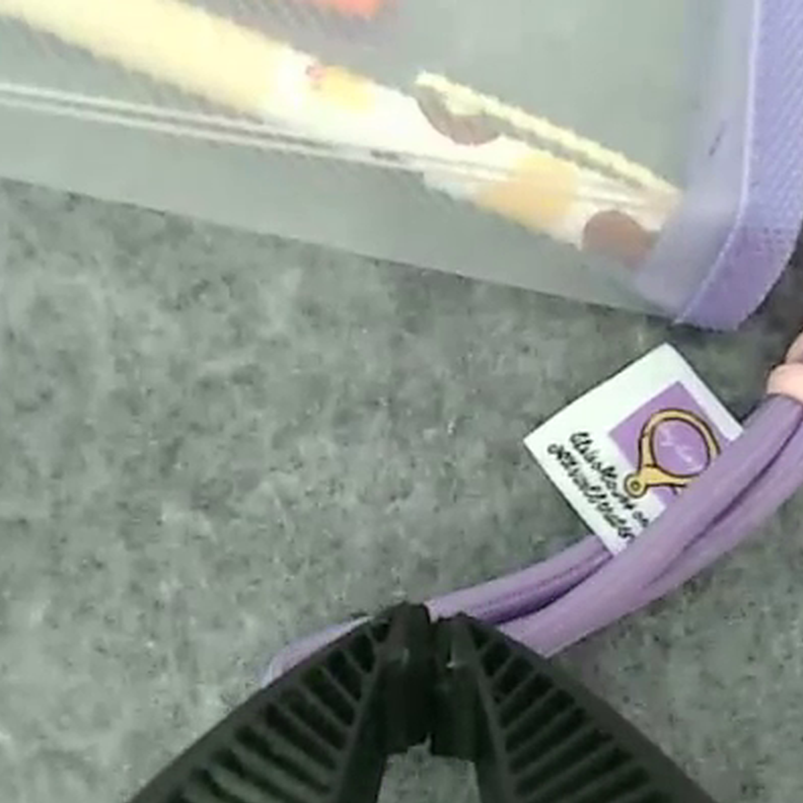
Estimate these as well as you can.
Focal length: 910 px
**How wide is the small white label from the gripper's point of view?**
2.9 cm

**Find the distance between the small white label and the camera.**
14.4 cm

